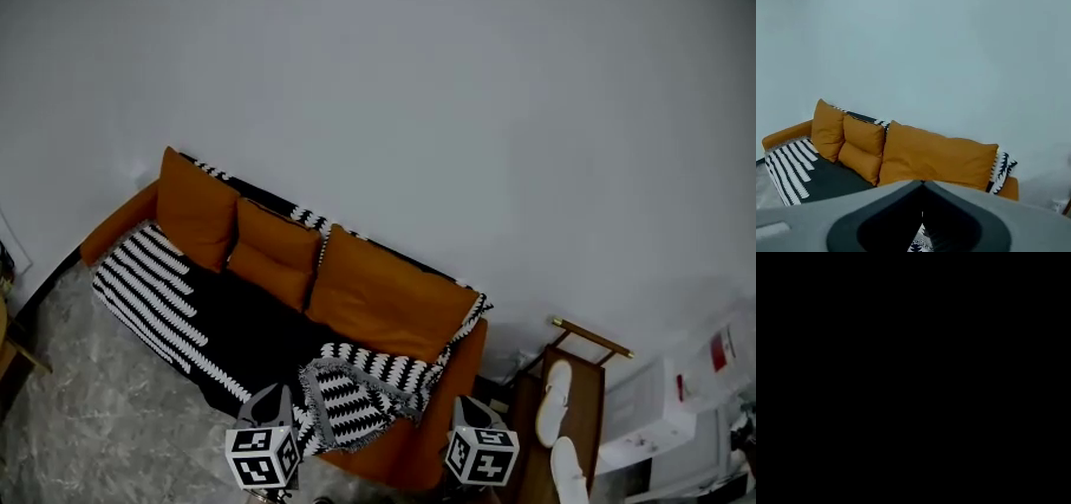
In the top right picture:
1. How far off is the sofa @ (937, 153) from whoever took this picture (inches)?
Approximately 23.4 inches.
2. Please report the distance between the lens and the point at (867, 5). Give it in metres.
Approximately 0.707 metres.
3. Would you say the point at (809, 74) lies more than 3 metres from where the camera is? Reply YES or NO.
NO.
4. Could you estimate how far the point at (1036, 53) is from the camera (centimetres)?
Approximately 39.4 centimetres.
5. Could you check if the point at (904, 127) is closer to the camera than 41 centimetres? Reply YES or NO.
NO.
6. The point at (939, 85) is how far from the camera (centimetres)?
Approximately 65.6 centimetres.
